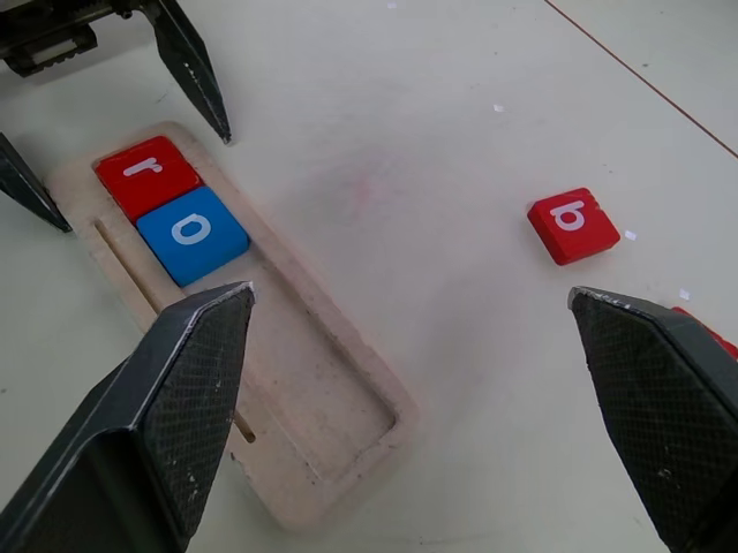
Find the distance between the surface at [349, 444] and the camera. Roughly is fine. 16 cm
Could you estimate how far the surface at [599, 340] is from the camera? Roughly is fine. 9 cm
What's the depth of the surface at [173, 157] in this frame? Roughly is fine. 20 cm
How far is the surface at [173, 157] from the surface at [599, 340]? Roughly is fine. 18 cm
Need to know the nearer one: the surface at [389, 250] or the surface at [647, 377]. the surface at [647, 377]
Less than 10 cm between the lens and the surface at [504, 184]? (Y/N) N
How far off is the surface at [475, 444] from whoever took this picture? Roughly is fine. 16 cm
